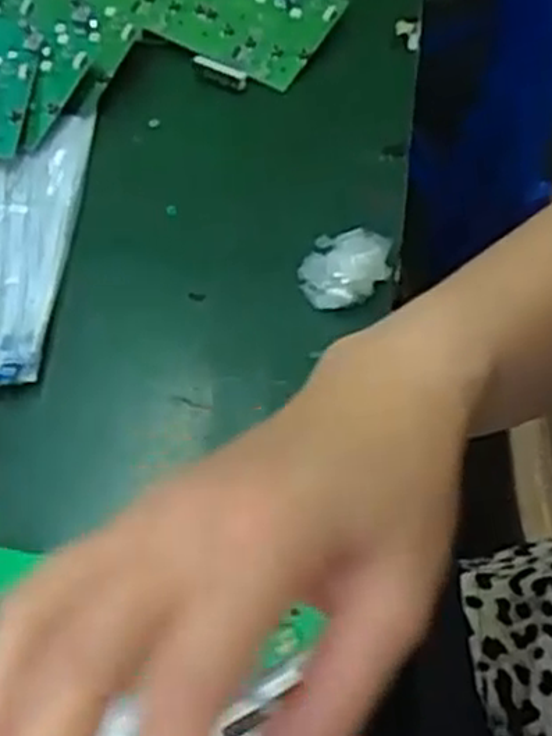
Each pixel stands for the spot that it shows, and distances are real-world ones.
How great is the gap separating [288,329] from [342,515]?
25.0 centimetres

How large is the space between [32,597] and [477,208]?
118.9cm

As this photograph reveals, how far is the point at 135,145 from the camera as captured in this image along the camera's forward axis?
556mm

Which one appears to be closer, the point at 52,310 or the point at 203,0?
the point at 52,310

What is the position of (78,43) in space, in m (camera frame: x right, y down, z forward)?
(-0.120, -0.197, 0.574)

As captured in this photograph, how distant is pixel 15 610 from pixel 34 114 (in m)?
0.40

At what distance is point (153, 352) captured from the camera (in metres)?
0.46

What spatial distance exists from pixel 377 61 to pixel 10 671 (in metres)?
0.46

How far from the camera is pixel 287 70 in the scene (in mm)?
575

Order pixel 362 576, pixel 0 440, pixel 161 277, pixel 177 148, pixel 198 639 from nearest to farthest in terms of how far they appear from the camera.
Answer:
pixel 198 639
pixel 362 576
pixel 0 440
pixel 161 277
pixel 177 148

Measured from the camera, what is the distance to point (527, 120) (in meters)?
1.30

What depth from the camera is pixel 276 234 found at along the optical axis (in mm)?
500

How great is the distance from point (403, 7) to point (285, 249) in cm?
21.6

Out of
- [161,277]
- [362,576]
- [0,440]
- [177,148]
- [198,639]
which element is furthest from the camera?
[177,148]

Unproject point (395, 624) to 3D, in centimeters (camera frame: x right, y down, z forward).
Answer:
(2.7, 5.8, 22.7)

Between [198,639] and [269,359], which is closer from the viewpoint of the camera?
[198,639]

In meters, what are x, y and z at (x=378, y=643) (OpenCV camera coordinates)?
(0.023, 0.062, 0.227)

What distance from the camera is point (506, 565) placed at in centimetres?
51.0

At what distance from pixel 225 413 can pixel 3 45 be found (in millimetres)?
292

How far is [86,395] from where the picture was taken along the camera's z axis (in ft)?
1.45

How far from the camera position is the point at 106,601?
0.697 feet

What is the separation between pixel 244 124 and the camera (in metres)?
0.56

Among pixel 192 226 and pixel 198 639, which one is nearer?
pixel 198 639
